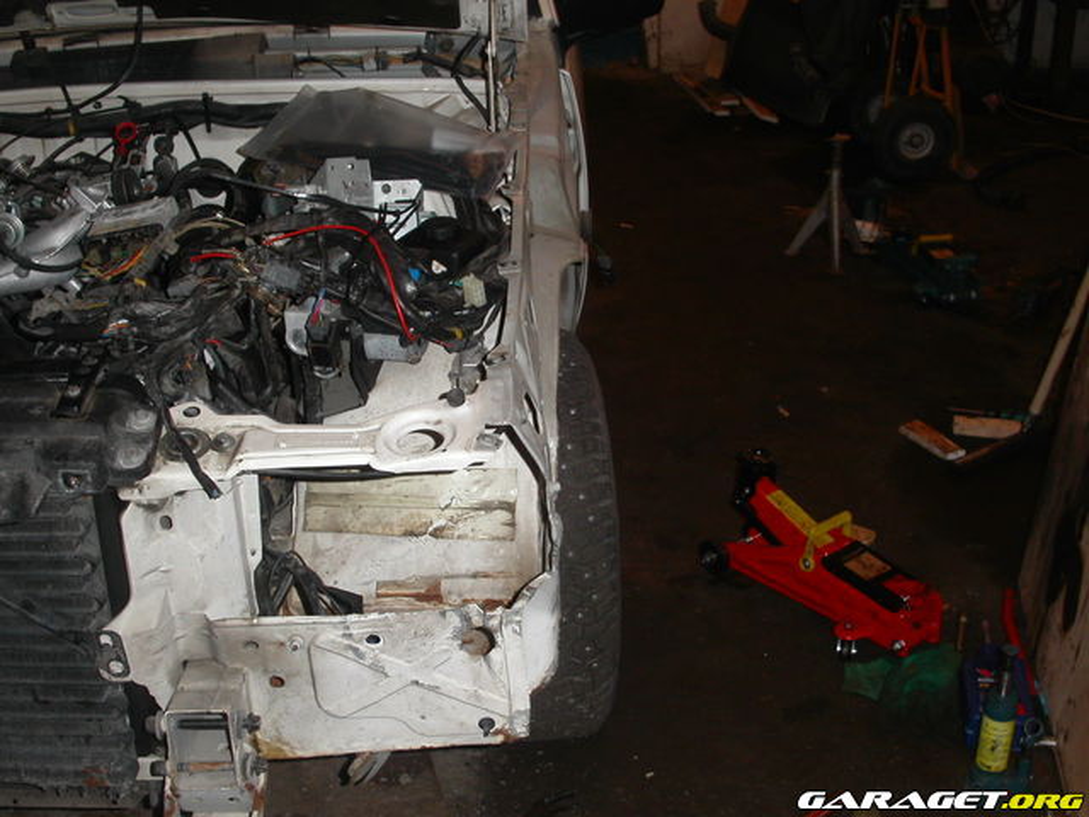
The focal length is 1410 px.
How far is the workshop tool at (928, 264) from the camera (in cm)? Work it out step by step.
Edge pixels: (898, 230), (968, 306)
Actual size across the line of sight ~ 27.2 cm
Apparent size = sqrt((968 - 898)**2 + (306 - 230)**2) = 103 px
Distance from the camera = focal length * actual size / apparent size = 1410 * 27.2 / 103 = 372.3 cm
